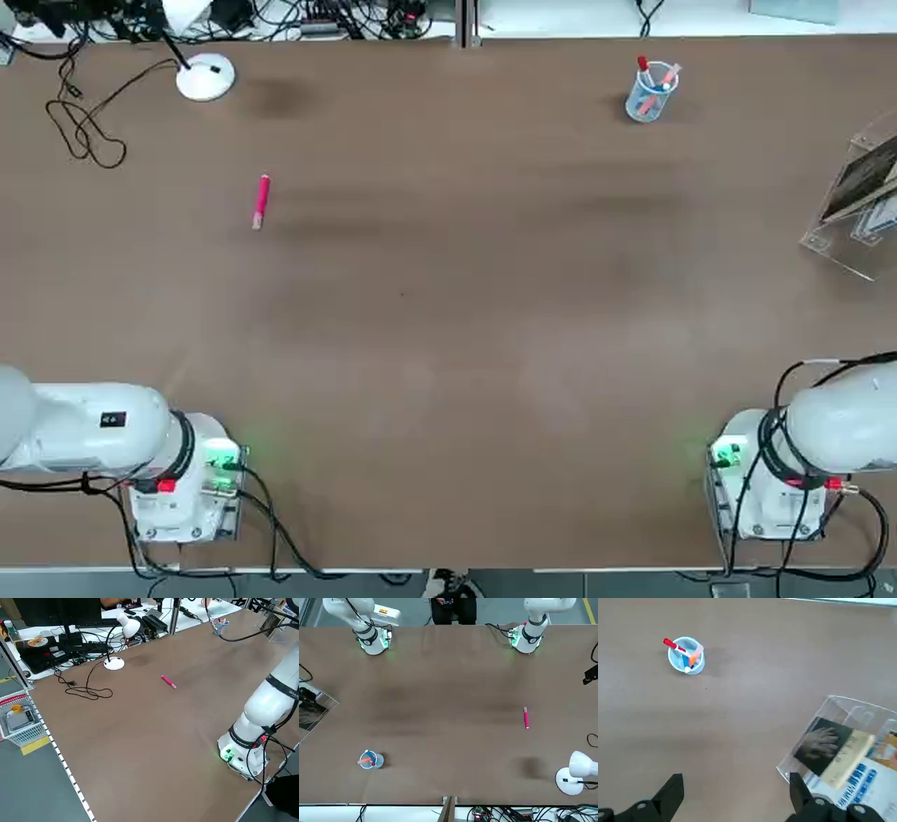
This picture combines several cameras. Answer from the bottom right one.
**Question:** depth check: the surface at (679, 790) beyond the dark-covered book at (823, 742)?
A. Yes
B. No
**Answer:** B. No

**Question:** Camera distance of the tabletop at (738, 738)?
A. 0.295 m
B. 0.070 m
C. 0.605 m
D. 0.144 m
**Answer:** C. 0.605 m

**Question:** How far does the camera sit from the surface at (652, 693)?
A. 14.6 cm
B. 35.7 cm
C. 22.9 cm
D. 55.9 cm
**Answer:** D. 55.9 cm

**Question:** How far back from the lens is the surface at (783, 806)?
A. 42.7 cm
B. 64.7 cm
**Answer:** B. 64.7 cm

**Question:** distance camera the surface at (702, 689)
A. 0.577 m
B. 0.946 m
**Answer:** A. 0.577 m

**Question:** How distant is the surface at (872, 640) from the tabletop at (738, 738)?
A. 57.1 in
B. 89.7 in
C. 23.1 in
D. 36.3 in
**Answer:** C. 23.1 in

